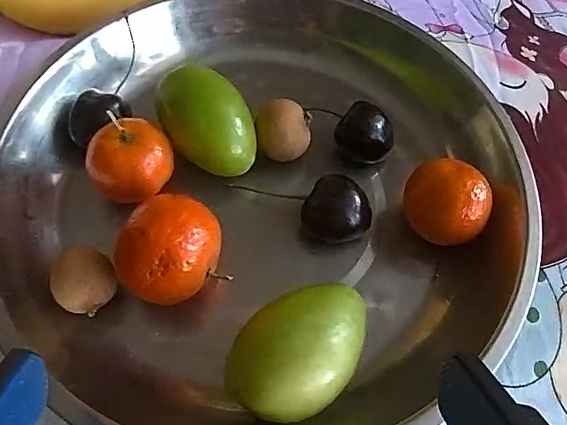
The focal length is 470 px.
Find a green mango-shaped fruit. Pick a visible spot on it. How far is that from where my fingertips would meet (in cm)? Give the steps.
Where the fingertips would meet: at (242, 344), depth ≈ 12.9 cm
Green mango-shaped fruit: at (298, 352), depth ≈ 14.0 cm
Ahead = object depth - fingertip depth = 14.0 - 12.9 = 1.1 cm
Right of the fingertips ≈ 1.7 cm
Down from the fingertips ≈ 0.6 cm
Distance = √(ahead² + right² + down²) = √(1.1² + 1.7² + 0.6²) = 2.1 cm
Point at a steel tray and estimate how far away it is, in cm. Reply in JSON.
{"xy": [475, 102], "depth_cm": 19.9}
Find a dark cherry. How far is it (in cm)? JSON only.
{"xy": [89, 114], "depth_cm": 20.8}
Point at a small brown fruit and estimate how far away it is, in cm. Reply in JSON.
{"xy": [83, 281], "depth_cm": 16.8}
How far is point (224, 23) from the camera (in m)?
0.243
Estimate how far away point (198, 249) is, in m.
0.164
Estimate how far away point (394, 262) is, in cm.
18.9
